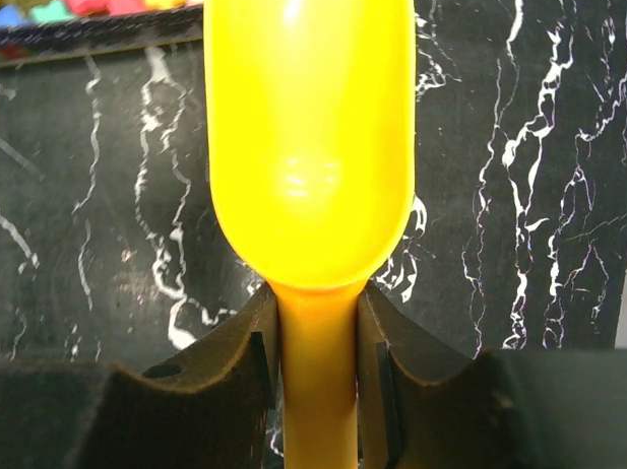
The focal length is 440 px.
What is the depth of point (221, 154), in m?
0.129
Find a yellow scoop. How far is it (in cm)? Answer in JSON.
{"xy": [310, 137], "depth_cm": 14.2}
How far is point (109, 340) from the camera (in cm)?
27.3
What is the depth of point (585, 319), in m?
0.389
